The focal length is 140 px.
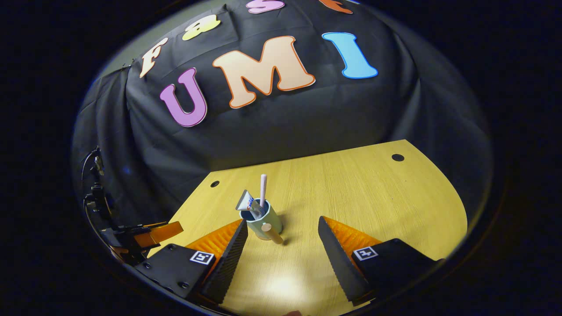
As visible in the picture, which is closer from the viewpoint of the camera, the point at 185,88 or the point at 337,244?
the point at 337,244

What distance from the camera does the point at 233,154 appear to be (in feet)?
2.518

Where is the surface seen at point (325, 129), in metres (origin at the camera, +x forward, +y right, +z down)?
(0.638, 0.211, -0.178)

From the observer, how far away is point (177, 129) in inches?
24.91

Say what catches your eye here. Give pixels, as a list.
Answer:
- cup (264, 225)
- toothbrush (263, 188)

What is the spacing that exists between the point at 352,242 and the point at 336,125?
24.87 inches

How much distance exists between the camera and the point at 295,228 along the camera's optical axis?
0.366 m

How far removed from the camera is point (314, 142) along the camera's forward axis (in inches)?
27.03

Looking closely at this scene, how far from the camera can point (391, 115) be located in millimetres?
532

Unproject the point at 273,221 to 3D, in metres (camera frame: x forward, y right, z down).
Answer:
(0.333, -0.022, 0.176)

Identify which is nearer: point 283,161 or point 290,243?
point 290,243

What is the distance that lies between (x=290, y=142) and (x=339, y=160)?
25.9cm

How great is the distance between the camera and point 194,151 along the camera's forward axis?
745mm

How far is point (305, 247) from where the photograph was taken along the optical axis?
0.977ft

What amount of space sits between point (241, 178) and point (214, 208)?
24.3 cm

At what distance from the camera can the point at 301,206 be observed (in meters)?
0.443

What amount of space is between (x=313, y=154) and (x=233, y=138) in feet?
1.430

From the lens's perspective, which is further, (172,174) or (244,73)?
(172,174)
